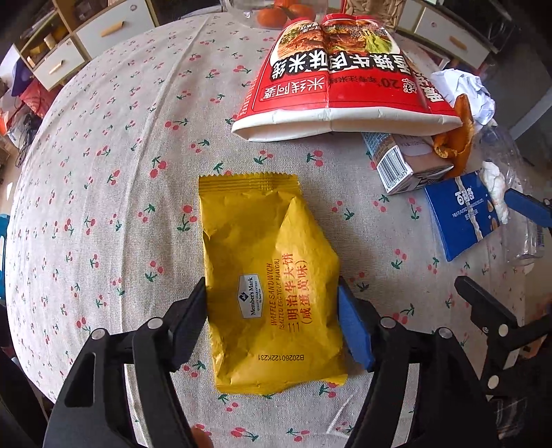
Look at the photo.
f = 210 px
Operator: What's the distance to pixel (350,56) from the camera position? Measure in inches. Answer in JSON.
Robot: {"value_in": 3}
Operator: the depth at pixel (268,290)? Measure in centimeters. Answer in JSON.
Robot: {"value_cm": 11}
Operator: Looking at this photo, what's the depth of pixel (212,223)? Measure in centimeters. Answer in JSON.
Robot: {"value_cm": 11}
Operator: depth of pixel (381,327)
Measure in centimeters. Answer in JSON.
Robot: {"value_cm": 7}
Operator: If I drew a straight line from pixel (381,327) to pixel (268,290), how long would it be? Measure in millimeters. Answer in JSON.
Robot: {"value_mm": 59}
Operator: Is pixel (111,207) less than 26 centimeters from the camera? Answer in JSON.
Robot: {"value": true}
